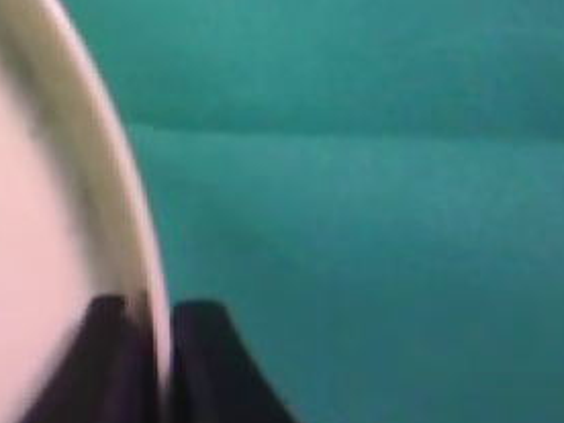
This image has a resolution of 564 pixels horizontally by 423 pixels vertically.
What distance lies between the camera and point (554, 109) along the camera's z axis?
0.664 ft

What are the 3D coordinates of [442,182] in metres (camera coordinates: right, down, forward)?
(0.030, -0.006, 0.198)

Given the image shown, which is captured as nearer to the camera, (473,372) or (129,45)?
(129,45)

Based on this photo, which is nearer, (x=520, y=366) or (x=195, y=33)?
(x=195, y=33)

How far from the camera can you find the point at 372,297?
197mm

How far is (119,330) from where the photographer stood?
106 mm

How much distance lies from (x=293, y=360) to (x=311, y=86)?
51 millimetres

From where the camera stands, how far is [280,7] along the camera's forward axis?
0.601 ft

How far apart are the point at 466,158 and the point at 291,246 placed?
0.038 metres

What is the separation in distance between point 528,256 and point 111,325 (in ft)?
0.387

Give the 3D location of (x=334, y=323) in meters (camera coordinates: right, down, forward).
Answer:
(0.009, 0.021, 0.195)

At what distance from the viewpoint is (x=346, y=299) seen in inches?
7.68

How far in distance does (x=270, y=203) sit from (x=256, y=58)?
2.7 cm

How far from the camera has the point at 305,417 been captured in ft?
0.643

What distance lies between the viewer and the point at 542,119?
0.662 feet

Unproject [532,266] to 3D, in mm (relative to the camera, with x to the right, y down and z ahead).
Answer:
(48, 10, 205)

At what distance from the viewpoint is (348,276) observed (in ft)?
0.639

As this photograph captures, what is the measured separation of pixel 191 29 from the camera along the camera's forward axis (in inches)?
7.05

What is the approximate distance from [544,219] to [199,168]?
0.227 feet

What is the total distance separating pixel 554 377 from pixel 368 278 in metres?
0.043
